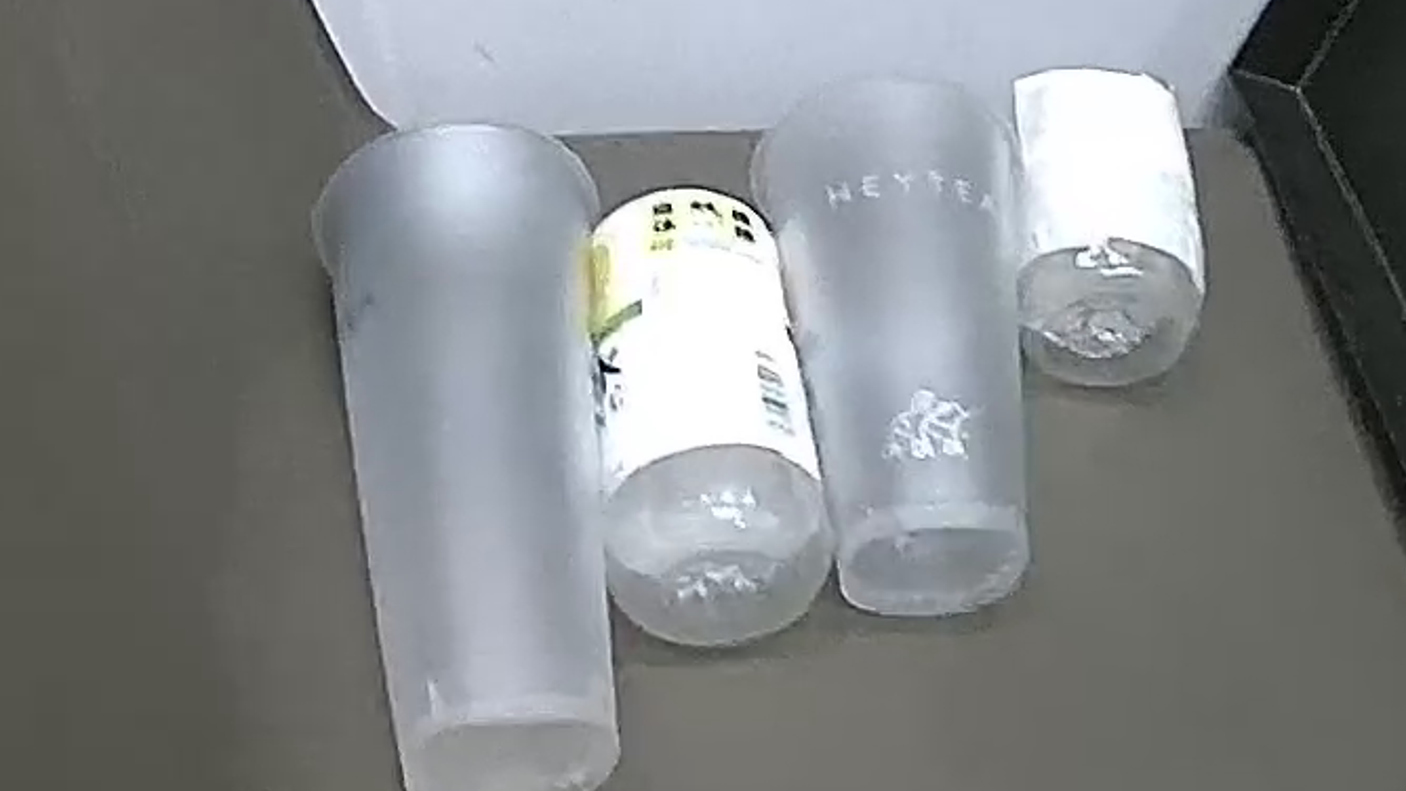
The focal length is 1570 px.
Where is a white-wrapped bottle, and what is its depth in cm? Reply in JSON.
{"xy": [1103, 224], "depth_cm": 44.3}
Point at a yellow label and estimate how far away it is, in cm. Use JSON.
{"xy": [699, 409], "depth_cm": 38.8}
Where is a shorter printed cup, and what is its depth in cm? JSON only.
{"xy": [910, 346], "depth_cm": 40.9}
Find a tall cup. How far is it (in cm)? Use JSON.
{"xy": [478, 461], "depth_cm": 36.5}
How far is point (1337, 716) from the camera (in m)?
0.44
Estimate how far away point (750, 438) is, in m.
0.39
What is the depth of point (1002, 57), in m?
0.56
